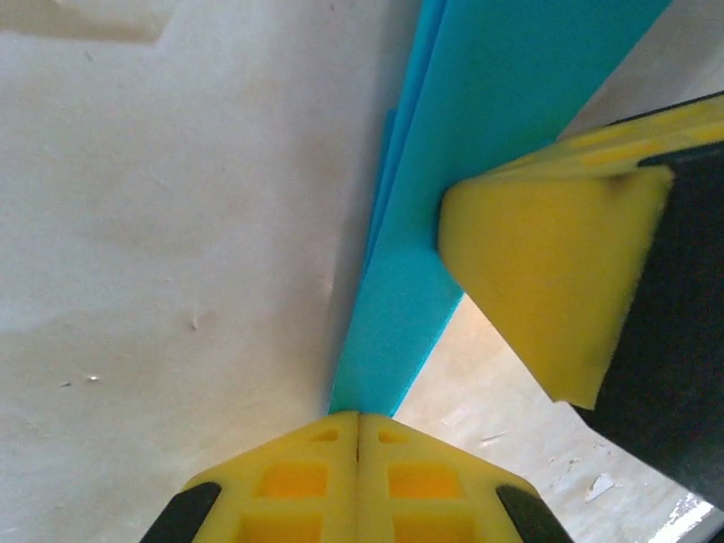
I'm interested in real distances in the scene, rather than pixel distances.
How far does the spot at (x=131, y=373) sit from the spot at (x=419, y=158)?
Roughly 5.9 cm
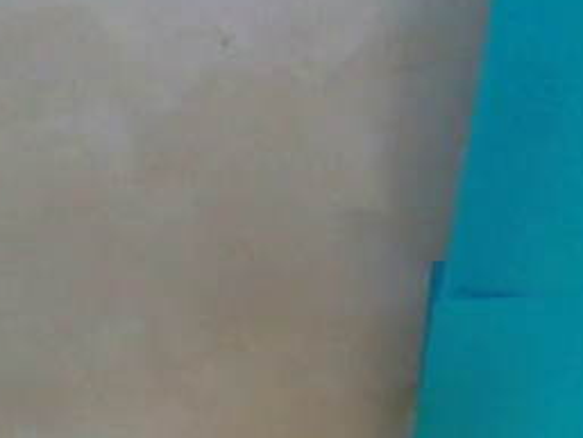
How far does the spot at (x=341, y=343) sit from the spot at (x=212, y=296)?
Roughly 1.3 cm
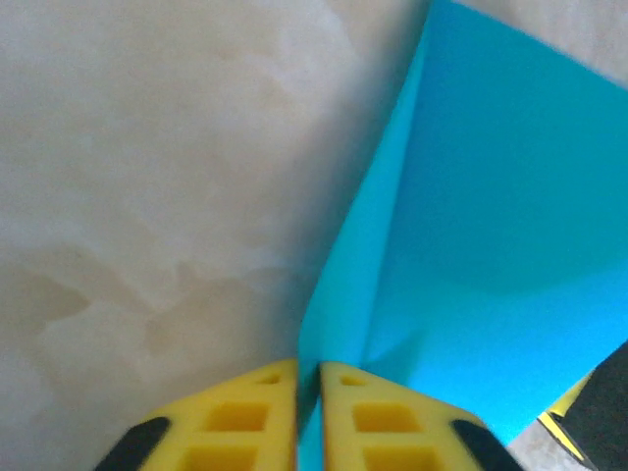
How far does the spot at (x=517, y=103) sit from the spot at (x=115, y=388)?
Roughly 11.8 cm
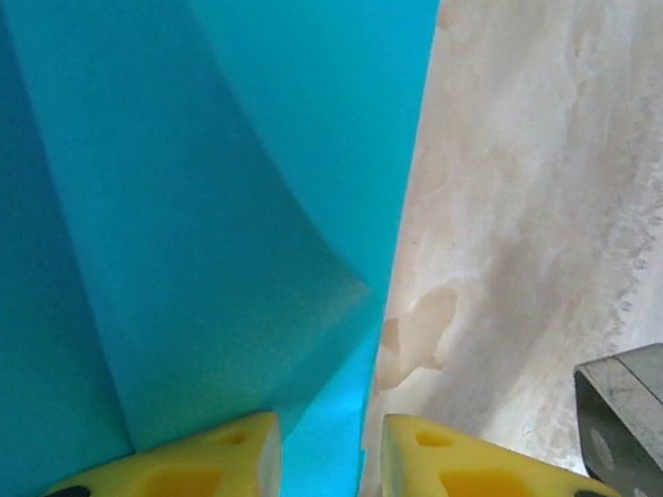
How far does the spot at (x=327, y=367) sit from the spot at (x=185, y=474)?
Roughly 3.3 cm
